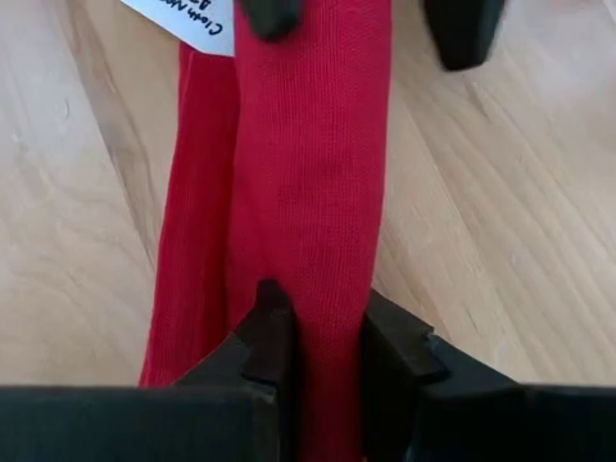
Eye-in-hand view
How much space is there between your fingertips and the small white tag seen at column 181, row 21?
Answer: Looks like 10.3 centimeters.
